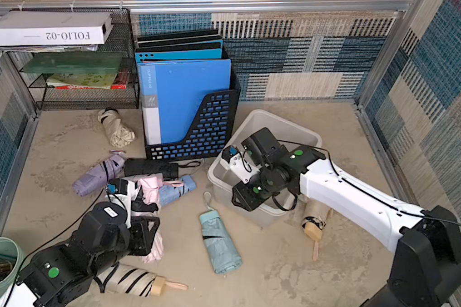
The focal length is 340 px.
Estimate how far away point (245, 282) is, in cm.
85.1
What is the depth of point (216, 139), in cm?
102.7
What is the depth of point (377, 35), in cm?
107.1
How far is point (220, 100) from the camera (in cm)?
90.7
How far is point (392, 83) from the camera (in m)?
1.098
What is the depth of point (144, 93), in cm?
93.4
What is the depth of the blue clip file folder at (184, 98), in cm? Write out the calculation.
True size: about 22.8 cm
Endpoints: (184, 58), (184, 138)
Size in pixels = 138 - 58 = 80 px
Distance = focal length * true size / size in pixels = 340 * 22.8 / 80 = 96.9 cm
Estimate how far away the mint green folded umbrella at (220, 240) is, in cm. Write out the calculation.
True size: about 16.7 cm
Endpoints: (210, 210), (230, 271)
Size in pixels = sqrt((230 - 210)^2 + (271 - 210)^2) = 64 px
Distance = focal length * true size / size in pixels = 340 * 16.7 / 64 = 88.7 cm
